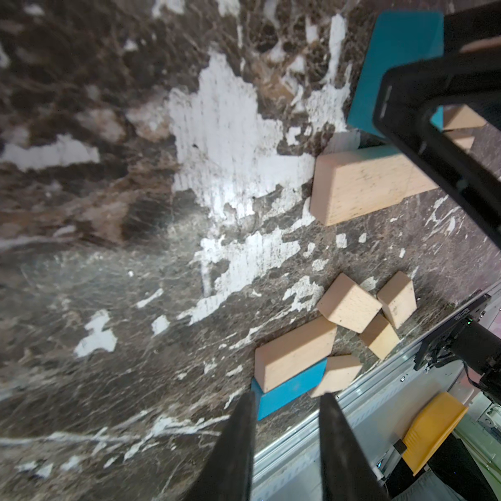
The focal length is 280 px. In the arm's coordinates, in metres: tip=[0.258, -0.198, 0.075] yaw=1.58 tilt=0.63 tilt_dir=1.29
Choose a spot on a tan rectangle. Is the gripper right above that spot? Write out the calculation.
Tan rectangle: pixel (290, 353)
Going straight down, the gripper lands at: (213, 293)
Offset right in the image ~ 0.035 m
Offset up in the image ~ -0.059 m
Image right, in the arm's axes = (cos(yaw), sin(yaw)) = (cos(1.58), sin(1.58)) = (-0.009, 1.000)
Image up, in the arm's axes = (-sin(yaw), cos(yaw)) = (-1.000, -0.009)
Move = offset right * image right + offset up * image up = 0.035 * (-0.009, 1.000) + (-0.059) * (-1.000, -0.009) = (0.059, 0.036) m
New position = tip + move = (0.258, -0.198) + (0.059, 0.036) = (0.317, -0.162) m
Distance to move = sqrt(0.059**2 + 0.036**2) = 0.069 m
Lined up (within 0.02 m)? 0.069 >= 0.02, so no
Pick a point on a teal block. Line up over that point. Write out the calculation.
Teal block: pixel (307, 380)
Going straight down, the gripper lands at: (213, 293)
Offset right in the image ~ 0.051 m
Offset up in the image ~ -0.102 m
Image right, in the arm's axes = (cos(yaw), sin(yaw)) = (cos(1.58), sin(1.58)) = (-0.009, 1.000)
Image up, in the arm's axes = (-sin(yaw), cos(yaw)) = (-1.000, -0.009)
Move = offset right * image right + offset up * image up = 0.051 * (-0.009, 1.000) + (-0.102) * (-1.000, -0.009) = (0.102, 0.052) m
New position = tip + move = (0.258, -0.198) + (0.102, 0.052) = (0.360, -0.146) m
Distance to move = sqrt(0.102**2 + 0.052**2) = 0.114 m
Lined up before the move (within 0.02 m)? 0.114 >= 0.02, so no
